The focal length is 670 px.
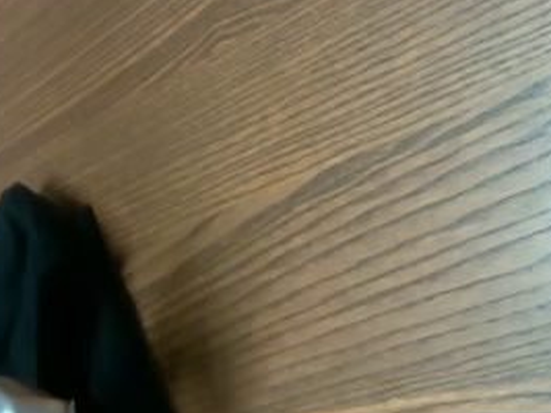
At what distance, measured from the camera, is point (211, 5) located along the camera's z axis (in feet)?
1.202

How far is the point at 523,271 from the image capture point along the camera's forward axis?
0.916ft

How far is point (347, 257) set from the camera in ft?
1.091

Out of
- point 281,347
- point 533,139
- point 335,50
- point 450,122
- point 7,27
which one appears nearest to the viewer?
point 533,139

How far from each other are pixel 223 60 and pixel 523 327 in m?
0.205

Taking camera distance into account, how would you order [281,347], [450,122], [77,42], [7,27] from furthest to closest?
[7,27]
[77,42]
[281,347]
[450,122]

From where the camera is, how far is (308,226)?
0.344 m

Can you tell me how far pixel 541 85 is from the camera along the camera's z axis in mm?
267

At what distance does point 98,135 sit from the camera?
429 millimetres

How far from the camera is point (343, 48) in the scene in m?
0.322

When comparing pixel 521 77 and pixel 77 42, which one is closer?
pixel 521 77

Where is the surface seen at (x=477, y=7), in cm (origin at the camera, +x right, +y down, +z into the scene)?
(8.7, -8.5, 28.0)

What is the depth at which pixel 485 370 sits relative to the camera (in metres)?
0.294

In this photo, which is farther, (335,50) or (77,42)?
(77,42)

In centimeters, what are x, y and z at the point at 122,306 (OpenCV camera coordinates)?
(-9.1, 6.2, 42.8)

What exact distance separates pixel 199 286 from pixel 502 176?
19.0 cm

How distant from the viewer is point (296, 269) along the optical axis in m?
0.352

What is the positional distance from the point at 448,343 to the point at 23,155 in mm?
310

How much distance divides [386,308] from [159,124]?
169 mm

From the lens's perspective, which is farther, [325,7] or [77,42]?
[77,42]

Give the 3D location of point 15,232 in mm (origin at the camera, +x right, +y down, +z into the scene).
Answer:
(-157, 17, 447)

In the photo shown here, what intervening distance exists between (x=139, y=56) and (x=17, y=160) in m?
0.131

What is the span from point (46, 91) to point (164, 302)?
0.504ft
